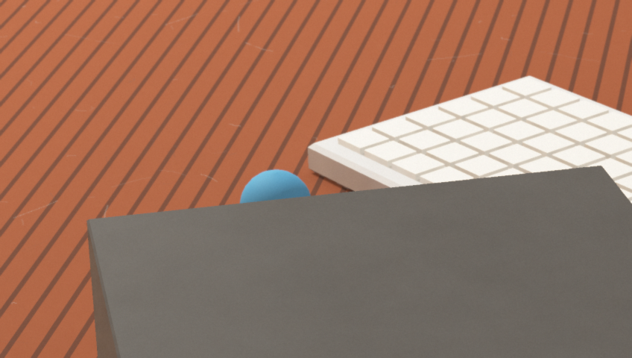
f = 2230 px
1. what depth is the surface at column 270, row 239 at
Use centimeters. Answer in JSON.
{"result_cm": 71.6}
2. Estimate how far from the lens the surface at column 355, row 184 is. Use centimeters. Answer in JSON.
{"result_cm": 95.7}
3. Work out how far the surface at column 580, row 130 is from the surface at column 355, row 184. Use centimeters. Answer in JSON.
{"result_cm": 10.3}
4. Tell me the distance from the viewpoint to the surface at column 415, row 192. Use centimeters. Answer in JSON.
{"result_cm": 74.6}
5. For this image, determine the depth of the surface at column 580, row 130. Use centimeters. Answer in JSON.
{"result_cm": 97.5}
